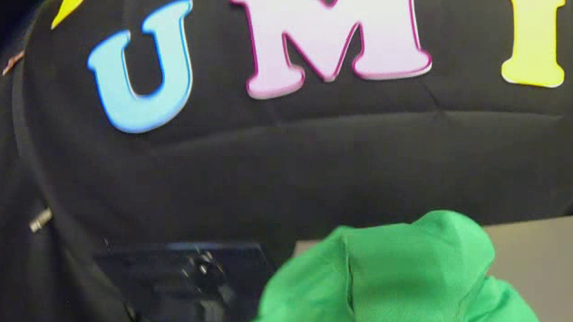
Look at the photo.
Work out how far the spot at x=448, y=98 is from the spot at x=511, y=231. Give it in centimetres.
37.3

Nearer to camera: the spot at x=449, y=201, or the spot at x=448, y=98?
spot at x=448, y=98

Which is the more distant of the spot at x=511, y=231 and the spot at x=492, y=144?
spot at x=492, y=144

Distance from camera to the spot at x=215, y=181: does it exceed 49 cm? (Y/N)
Y

Give me the range from the camera to the spot at x=208, y=49. Give it in centimetres.
56.4

So how far away from us is the spot at x=518, y=14 in this picture? Give it in centimetres.
39.2

Please estimate how far the spot at x=208, y=49 lies from the spot at x=215, y=181. Give it in centimetres.
34.5

